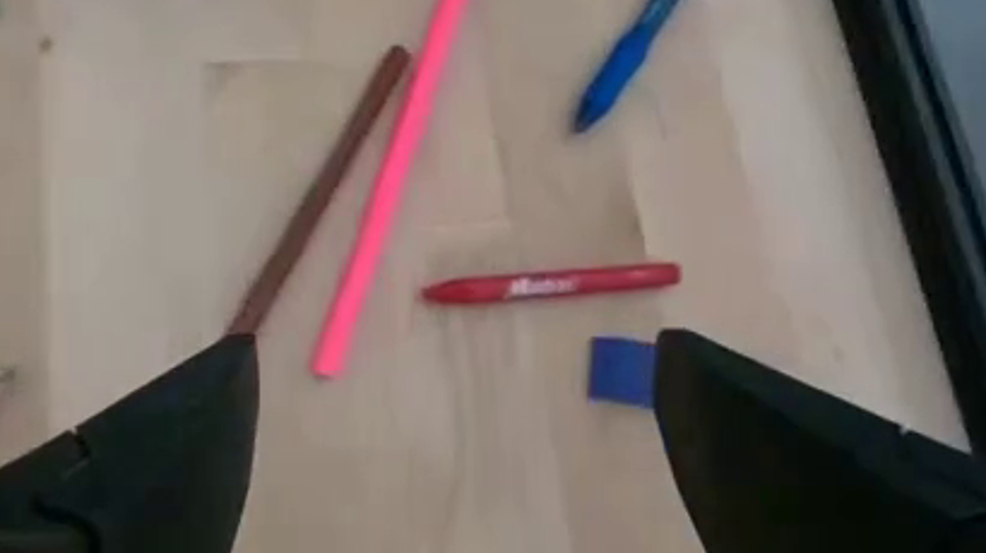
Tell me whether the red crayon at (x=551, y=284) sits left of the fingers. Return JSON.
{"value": false}
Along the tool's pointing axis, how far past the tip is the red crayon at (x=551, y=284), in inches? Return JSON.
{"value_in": 5}
